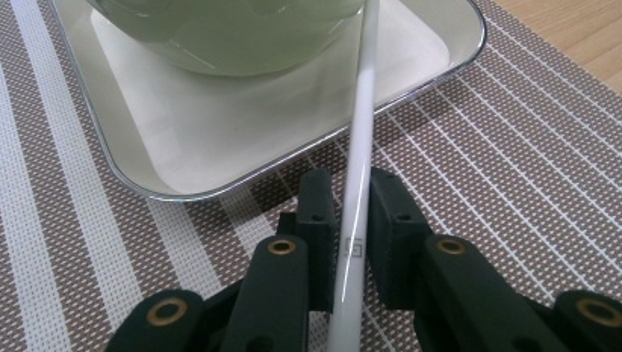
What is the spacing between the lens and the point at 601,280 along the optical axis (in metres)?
0.104

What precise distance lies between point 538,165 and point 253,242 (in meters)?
0.110

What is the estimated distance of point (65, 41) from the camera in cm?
12.9

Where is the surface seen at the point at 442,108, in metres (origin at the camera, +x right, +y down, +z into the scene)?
(0.055, -0.028, 0.136)

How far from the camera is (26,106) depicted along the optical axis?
139mm

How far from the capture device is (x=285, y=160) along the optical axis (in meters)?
0.103

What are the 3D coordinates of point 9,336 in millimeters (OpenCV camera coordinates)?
(-90, 48, 99)

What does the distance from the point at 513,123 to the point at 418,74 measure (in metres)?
0.043

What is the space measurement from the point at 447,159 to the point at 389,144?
0.073 ft

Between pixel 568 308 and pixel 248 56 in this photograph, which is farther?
pixel 248 56

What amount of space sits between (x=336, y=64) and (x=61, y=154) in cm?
11.7

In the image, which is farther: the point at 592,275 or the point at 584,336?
the point at 592,275

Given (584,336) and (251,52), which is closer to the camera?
(584,336)

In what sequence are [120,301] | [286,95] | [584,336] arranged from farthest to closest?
[286,95] > [120,301] > [584,336]

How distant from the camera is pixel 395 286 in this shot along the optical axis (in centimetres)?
7.4

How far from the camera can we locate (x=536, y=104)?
0.446 ft

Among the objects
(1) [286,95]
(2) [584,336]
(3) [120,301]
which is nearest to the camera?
(2) [584,336]

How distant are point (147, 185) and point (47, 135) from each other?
2.51 inches

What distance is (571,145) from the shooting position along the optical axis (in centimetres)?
12.7

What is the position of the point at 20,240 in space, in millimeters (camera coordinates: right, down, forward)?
(-99, 22, 112)

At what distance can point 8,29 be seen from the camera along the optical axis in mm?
160

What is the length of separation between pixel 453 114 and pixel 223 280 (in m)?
0.109

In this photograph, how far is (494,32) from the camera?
155 mm
